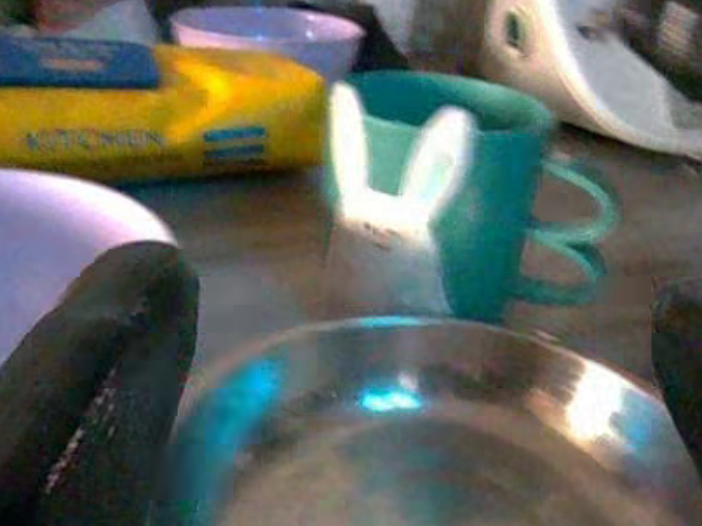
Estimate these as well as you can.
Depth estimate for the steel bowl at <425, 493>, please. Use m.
I'd estimate 0.201m.

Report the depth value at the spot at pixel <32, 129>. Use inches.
The spot at pixel <32, 129> sits about 13.0in away.

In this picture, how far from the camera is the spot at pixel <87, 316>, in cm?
The camera is 7.5cm from the spot at pixel <87, 316>.

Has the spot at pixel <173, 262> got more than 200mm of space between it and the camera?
no

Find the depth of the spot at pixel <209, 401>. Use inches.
I'd estimate 7.7in.

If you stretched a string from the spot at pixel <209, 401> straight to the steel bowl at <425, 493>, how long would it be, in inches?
My estimate is 2.6in.

